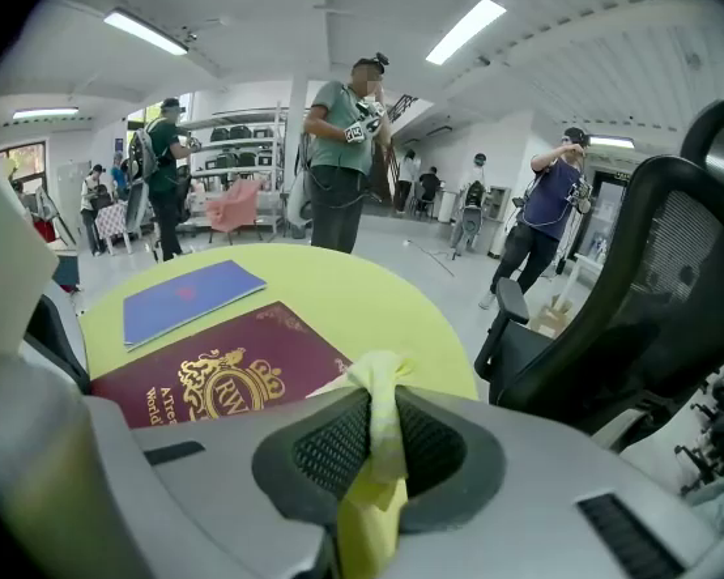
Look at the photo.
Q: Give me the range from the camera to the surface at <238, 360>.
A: ~0.13 metres.
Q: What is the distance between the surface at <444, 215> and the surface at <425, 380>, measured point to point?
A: ~4.96 metres.
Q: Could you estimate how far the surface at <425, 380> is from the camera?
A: ~0.18 metres.
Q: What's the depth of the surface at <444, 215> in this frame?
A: ~4.33 metres.
